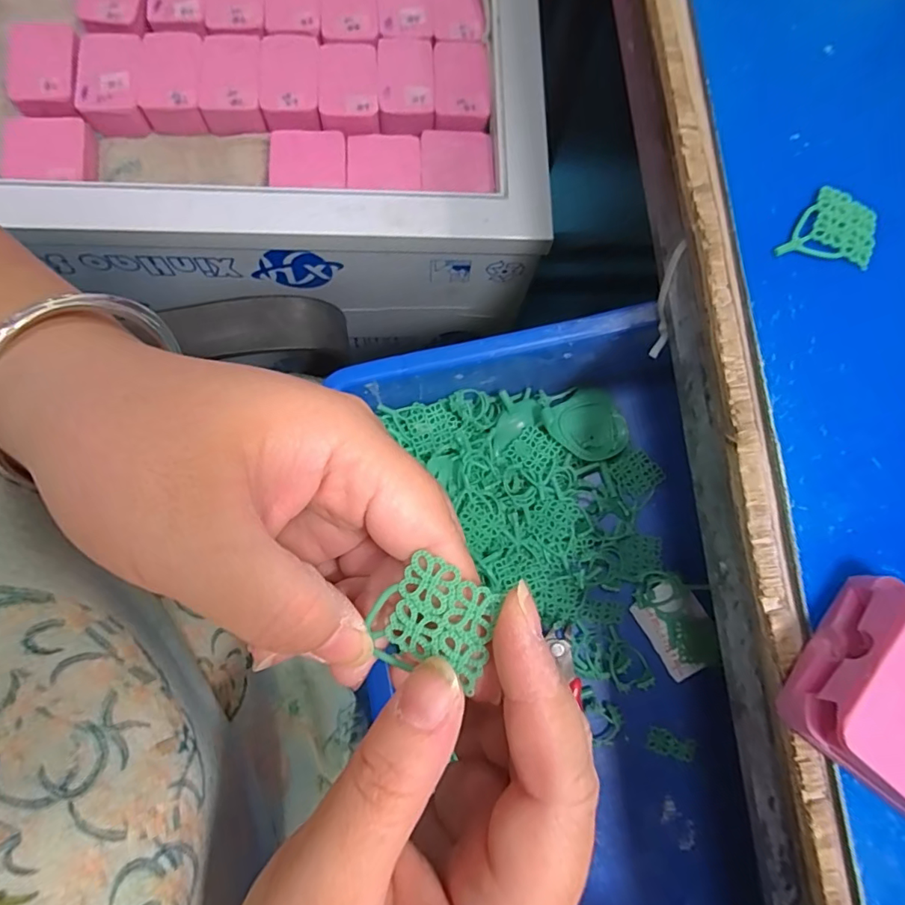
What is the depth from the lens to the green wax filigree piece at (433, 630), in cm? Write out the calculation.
Opposite edges: (376, 600), (489, 657)
Real span across the line of sight ≈ 3.1 cm
Span in the image = √((489 - 376)² + (657 - 600)²) = 127 px
Focal length ≈ 520 px
Depth = focal length × real span / span in the image = 520 × 3.1 / 127 = 12.7 cm
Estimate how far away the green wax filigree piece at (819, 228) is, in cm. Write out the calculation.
Opposite edges: (774, 248), (869, 264)
Real span across the line of sight ≈ 3.8 cm
Span in the image = √((869 - 774)² + (264 - 248)²) = 96 px
Depth = focal length × real span / span in the image = 520 × 3.8 / 96 = 20.6 cm
